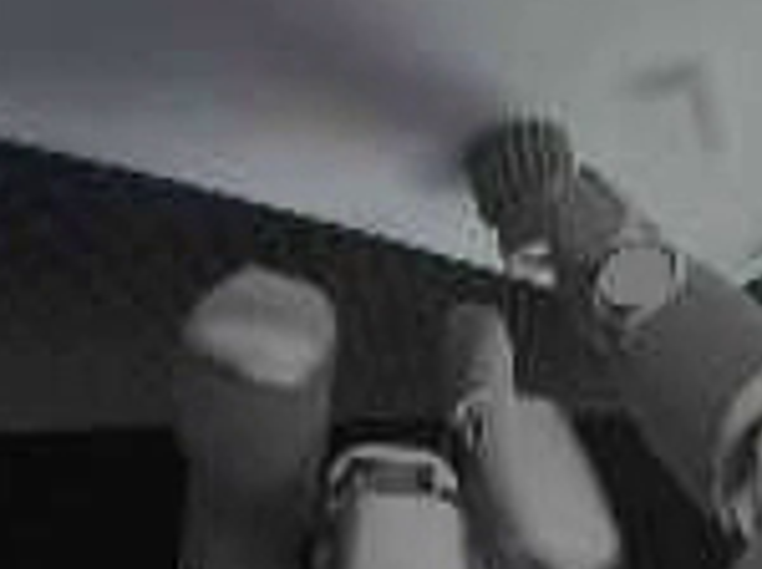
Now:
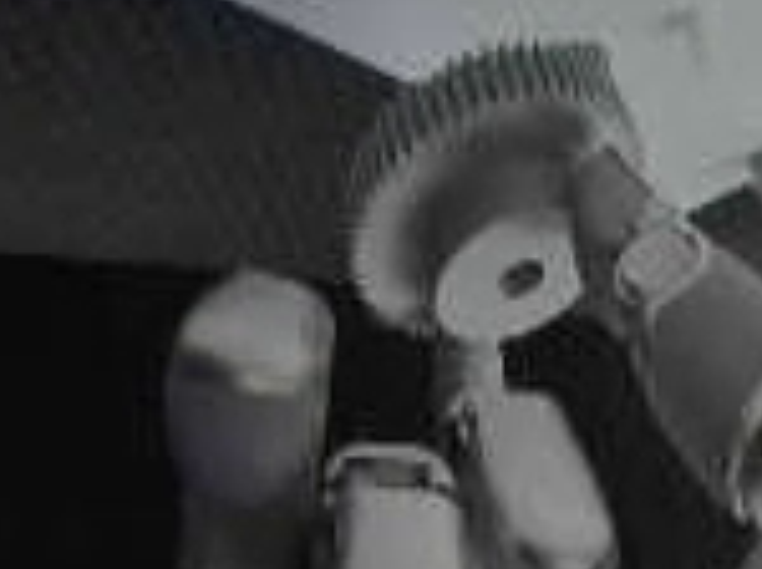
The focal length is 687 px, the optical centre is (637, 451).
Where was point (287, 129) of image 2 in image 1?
[102, 277]
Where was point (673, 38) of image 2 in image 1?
[669, 100]
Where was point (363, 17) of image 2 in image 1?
[148, 115]
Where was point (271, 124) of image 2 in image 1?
[78, 273]
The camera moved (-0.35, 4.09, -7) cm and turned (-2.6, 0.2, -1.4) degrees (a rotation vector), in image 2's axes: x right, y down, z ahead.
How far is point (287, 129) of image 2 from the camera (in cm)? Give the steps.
Match in image 1: (102, 277)
Lens distortion: too large to triangulate
Estimated depth: about 18.1 cm
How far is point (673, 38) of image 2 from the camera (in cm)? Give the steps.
Match in image 1: (669, 100)
Lens distortion: too large to triangulate
Estimated depth: about 20.1 cm
